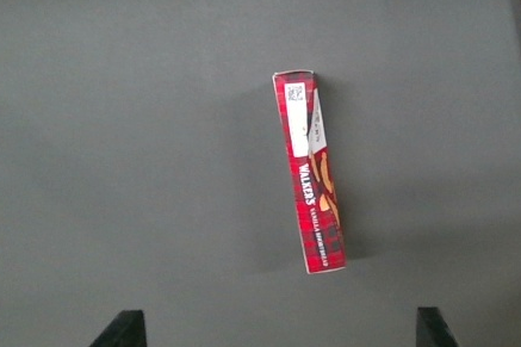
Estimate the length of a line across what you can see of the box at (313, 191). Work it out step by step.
Real span ≈ 21.0 cm
Endpoints: (293, 70), (327, 271)
Apparent span = √((327 − 293)² + (271 − 70)²) = 204 px
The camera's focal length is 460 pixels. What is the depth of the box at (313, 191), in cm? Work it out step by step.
Distance = focal length × real span / apparent span = 460 × 21.0 / 204 = 47.4 cm
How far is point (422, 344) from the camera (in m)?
0.141
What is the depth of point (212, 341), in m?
0.612
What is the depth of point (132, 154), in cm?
57.4
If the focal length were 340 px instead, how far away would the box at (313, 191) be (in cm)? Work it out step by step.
Distance = focal length × real span / apparent span = 340 × 21.0 / 204 = 35.0 cm
